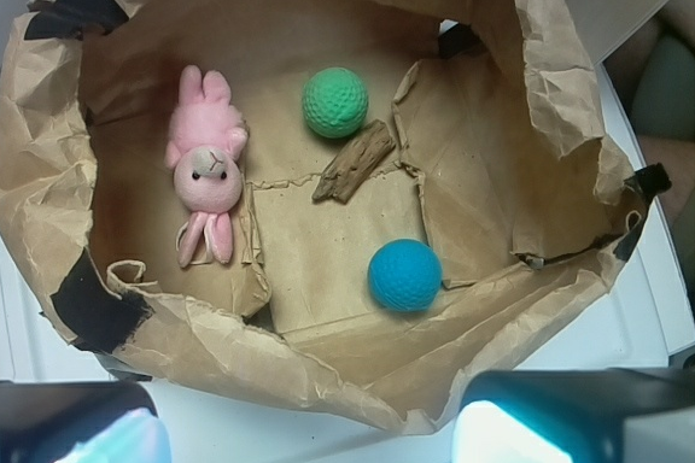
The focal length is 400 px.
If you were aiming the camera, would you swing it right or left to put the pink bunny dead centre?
Left
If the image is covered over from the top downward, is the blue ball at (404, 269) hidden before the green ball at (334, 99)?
No
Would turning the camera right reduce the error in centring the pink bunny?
No
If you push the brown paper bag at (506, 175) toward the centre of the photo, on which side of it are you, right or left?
Right
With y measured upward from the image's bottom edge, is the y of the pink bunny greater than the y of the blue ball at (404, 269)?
Yes
